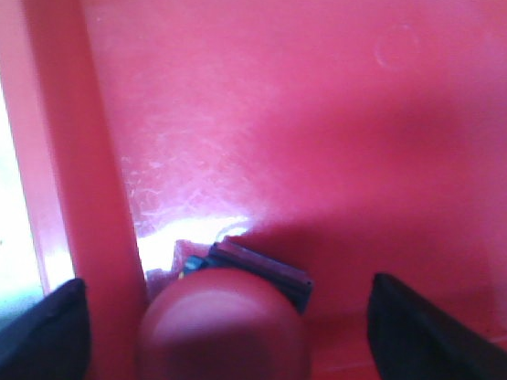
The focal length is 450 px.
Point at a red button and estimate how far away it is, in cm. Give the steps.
Position in the image: (225, 341)
Opposite edges: (139, 343), (307, 343)
Apparent size = 307 - 139 = 168 px
Physical size ≈ 3.7 cm
Depth = focal length × physical size / apparent size = 450 × 3.7 / 168 = 9.9 cm
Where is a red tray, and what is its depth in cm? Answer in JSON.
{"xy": [322, 118], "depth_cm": 17.4}
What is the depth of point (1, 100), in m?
0.192
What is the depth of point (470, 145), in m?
0.166
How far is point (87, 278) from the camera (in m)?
0.155
